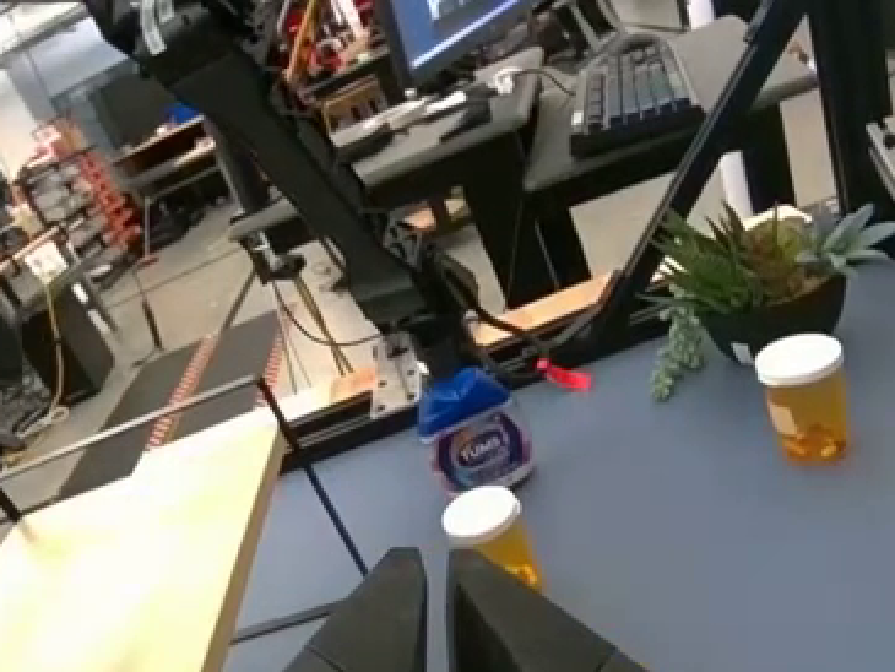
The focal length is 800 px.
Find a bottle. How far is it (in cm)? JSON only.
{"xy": [472, 427], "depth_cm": 55.8}
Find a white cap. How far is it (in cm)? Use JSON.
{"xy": [800, 359], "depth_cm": 45.6}
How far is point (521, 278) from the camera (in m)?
1.13
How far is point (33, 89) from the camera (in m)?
3.99
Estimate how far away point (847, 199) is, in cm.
61.3
